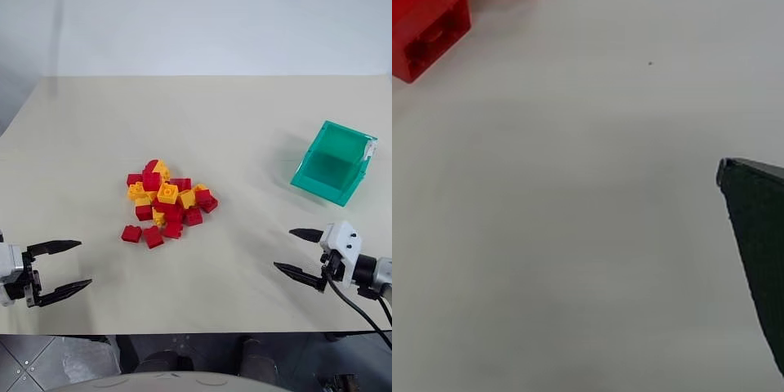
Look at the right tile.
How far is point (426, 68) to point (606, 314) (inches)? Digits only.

3.6

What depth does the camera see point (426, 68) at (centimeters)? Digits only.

16.6

